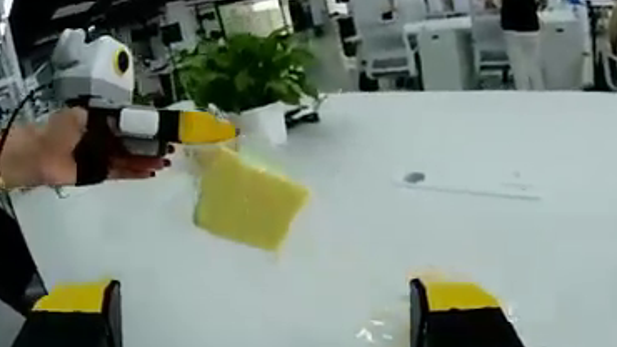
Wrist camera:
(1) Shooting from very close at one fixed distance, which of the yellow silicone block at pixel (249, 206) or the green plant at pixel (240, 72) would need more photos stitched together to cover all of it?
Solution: the green plant
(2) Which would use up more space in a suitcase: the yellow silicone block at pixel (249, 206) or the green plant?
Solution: the green plant
